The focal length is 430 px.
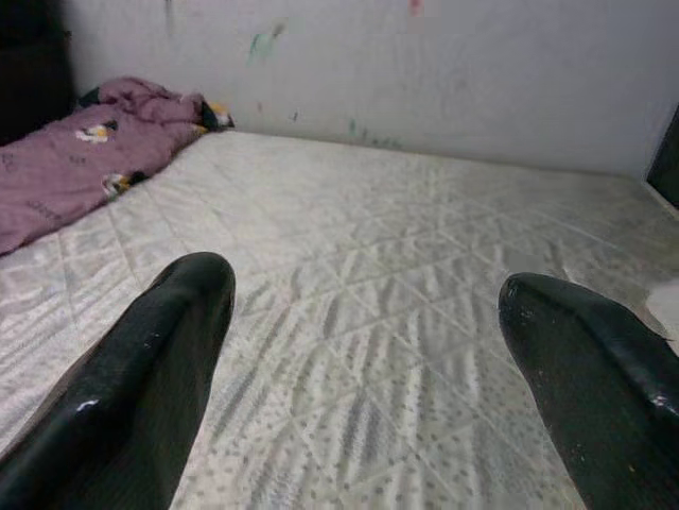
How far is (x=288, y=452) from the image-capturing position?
1.476 feet

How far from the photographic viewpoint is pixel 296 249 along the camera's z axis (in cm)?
79.1

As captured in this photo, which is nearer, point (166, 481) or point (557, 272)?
point (166, 481)

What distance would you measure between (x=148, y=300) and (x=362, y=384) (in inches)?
19.13

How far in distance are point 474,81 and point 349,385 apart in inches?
37.87

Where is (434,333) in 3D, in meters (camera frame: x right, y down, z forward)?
(0.133, 0.114, 0.620)

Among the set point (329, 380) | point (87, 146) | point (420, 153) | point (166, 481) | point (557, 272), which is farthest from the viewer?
point (420, 153)

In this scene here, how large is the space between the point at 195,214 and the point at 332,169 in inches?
15.46

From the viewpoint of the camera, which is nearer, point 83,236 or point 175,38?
point 83,236

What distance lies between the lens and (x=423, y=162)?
1213 mm

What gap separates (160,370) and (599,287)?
2.717 ft

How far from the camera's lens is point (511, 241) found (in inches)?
33.70

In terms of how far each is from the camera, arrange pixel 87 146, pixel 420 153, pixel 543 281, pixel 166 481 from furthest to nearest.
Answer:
pixel 420 153
pixel 87 146
pixel 543 281
pixel 166 481

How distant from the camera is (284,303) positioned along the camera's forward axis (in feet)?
2.157

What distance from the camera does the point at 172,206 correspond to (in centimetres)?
91.8

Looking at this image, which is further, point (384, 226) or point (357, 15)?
point (357, 15)

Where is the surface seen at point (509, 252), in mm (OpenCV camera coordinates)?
(320, -2, 820)

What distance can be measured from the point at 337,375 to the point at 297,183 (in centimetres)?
60.9

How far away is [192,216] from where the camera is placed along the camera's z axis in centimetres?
88.4

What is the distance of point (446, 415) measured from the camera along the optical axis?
1.641ft

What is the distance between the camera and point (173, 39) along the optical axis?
4.283 ft

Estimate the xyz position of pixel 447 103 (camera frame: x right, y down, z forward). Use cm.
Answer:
(29.6, -42.2, 121.0)

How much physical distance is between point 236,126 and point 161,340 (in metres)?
1.430
